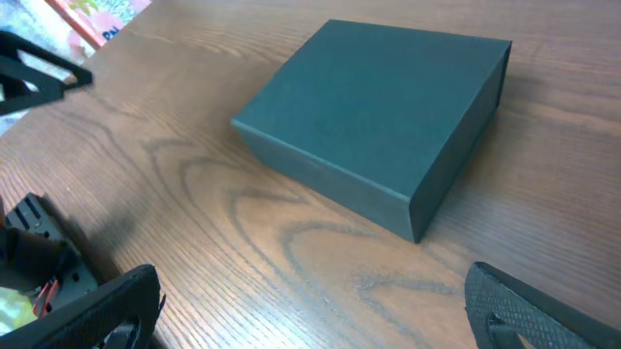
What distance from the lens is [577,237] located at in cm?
24.6

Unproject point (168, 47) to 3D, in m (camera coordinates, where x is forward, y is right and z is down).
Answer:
(0.670, -0.299, -0.269)

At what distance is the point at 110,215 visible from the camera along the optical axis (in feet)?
1.462

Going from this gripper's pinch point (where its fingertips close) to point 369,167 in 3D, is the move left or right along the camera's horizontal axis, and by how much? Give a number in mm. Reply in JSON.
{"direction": "right", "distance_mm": 47}

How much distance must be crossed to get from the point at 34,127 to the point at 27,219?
33.2 cm

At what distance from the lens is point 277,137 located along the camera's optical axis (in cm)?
28.9

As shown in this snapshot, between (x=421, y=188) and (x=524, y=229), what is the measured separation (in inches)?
4.42

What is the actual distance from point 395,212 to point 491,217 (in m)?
0.099

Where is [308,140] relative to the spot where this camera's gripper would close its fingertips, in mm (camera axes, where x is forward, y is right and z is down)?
(180, 1, -64)

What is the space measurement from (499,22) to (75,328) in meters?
0.489

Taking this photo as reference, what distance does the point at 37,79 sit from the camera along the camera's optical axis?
0.211 m

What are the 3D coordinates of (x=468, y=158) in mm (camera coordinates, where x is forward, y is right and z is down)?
(311, 159, -15)

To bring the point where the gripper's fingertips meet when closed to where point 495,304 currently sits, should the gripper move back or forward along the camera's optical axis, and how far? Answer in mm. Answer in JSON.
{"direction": "back", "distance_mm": 18}

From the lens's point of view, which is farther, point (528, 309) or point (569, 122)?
point (569, 122)

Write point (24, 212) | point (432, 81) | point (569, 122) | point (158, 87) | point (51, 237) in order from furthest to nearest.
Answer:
point (158, 87), point (24, 212), point (51, 237), point (569, 122), point (432, 81)

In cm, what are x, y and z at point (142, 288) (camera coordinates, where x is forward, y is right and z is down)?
(8.7, -4.6, 3.2)

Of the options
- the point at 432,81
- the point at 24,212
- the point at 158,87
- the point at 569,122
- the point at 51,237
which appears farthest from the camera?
the point at 158,87

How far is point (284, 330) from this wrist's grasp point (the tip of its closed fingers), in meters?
0.218

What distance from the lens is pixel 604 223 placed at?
0.245 m

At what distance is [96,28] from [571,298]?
1.324 metres

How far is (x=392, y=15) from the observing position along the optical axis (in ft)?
1.538

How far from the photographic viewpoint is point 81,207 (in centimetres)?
47.8

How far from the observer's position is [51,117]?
68.4 centimetres

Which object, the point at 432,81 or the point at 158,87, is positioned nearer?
the point at 432,81

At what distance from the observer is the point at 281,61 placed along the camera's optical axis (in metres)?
0.502

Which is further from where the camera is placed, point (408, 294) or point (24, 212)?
point (24, 212)

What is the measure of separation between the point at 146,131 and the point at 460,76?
0.483 meters
